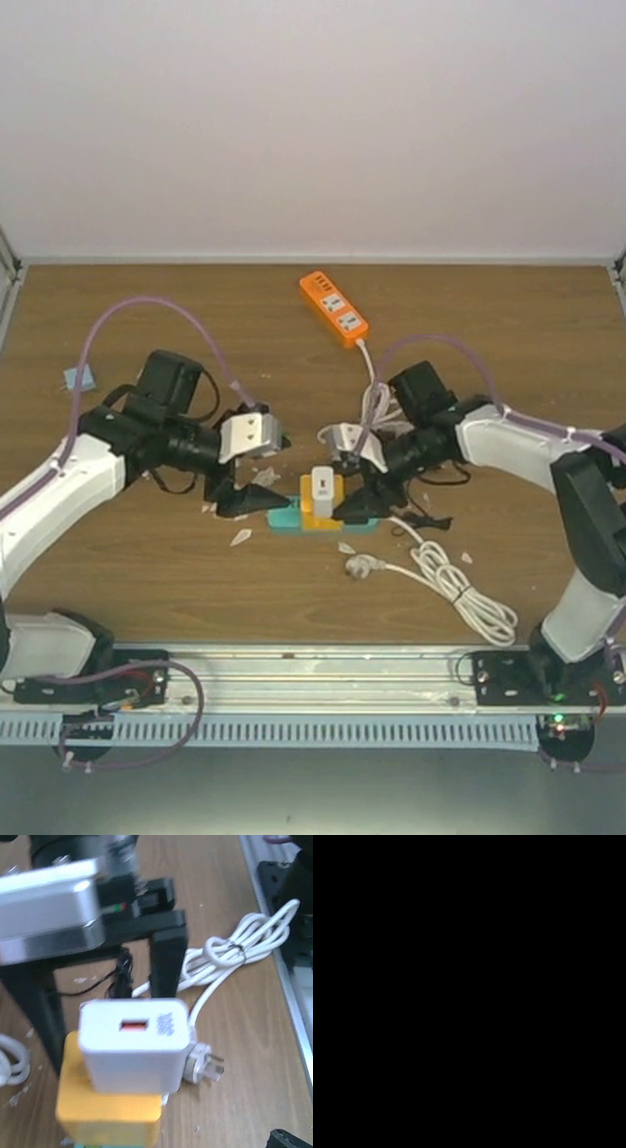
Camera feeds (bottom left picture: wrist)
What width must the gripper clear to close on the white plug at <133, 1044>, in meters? 0.050 meters.
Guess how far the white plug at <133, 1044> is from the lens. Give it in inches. 5.7 inches.
